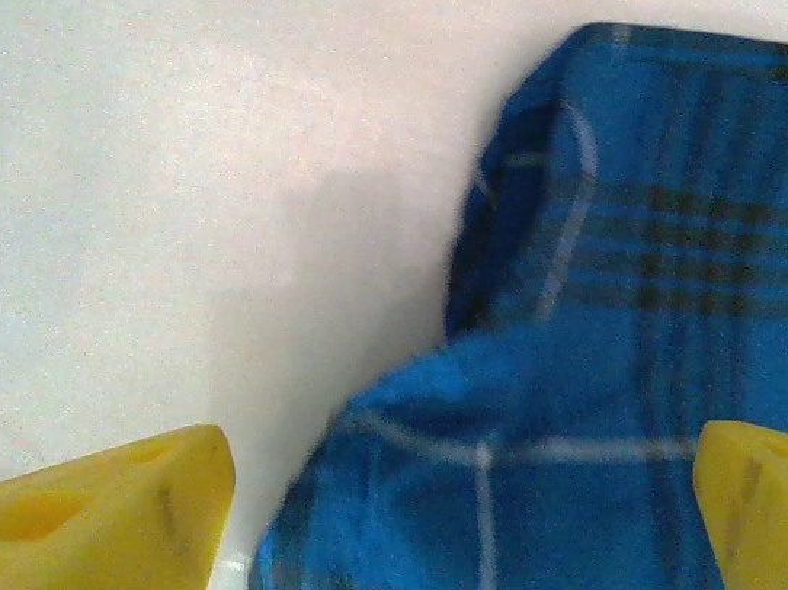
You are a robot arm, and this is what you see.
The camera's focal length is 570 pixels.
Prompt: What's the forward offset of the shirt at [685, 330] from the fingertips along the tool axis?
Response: Roughly 0.059 meters

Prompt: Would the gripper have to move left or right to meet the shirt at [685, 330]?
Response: Right

